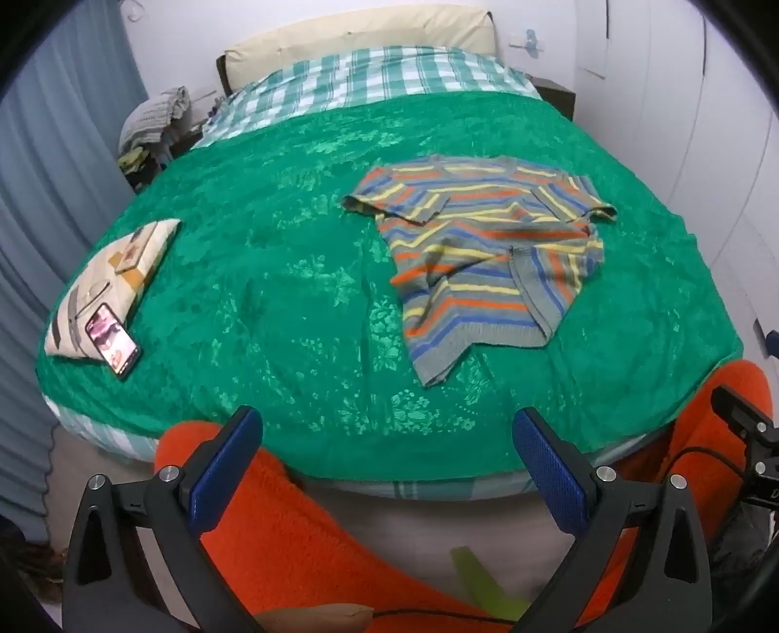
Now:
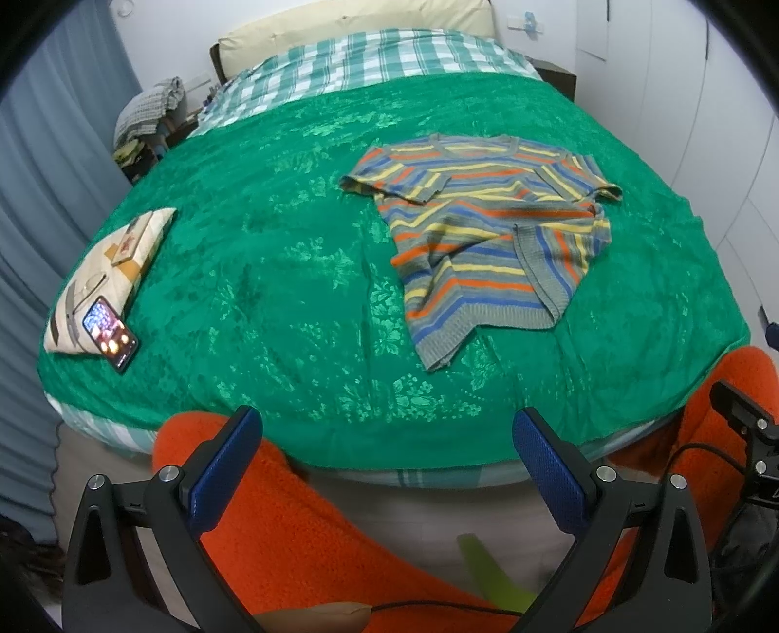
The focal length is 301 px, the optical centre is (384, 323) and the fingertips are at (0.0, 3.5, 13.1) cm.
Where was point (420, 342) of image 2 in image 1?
[417, 359]
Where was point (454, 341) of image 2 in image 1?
[450, 358]
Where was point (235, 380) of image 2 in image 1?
[237, 391]
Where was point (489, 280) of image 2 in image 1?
[485, 300]
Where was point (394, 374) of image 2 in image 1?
[392, 389]
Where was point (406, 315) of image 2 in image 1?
[404, 333]
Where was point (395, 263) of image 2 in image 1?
[394, 282]
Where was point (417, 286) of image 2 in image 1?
[416, 305]
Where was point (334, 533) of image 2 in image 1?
[330, 542]
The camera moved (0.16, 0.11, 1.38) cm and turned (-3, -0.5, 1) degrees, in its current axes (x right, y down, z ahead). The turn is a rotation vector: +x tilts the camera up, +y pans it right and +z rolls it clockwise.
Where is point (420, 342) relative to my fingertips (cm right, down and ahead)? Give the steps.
Same point in image 1: (417, 359)
Lens distortion: small
Without the rotation = (417, 359) rotated by (3, 0.5, -1) degrees = (420, 343)
Parallax in y = 343 - 342 = 1 px, too small to triangulate
Depth ≈ 30.6 cm
Right of the camera = (x - centre x) · depth / focal length = (420 - 384) · 30.6 / 301 = 3.7 cm
Down from the camera = (y - centre y) · depth / focal length = (342 - 323) · 30.6 / 301 = 1.9 cm
Offset = (right, down, depth) - fingertips = (3.7, 1.9, 30.6) - (0.0, 3.5, 13.1) = (3.7, -1.6, 17.5) cm
Is that point where the fingertips would close? no
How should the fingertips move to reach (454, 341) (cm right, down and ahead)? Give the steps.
Same point in image 1: (450, 358)
Lens distortion: small
Without the rotation = (450, 358) rotated by (3, 0.5, -1) degrees = (453, 341)
Parallax in x = 453 - 454 = -1 px, too small to triangulate
Depth ≈ 29.5 cm
Right of the camera ≈ 7.0 cm
Down from the camera ≈ 1.7 cm
Offset = (right, down, depth) - fingertips = (7.0, 1.7, 29.5) - (0.0, 3.5, 13.1) = (7.0, -1.8, 16.4) cm
Is that point where the fingertips would close? no
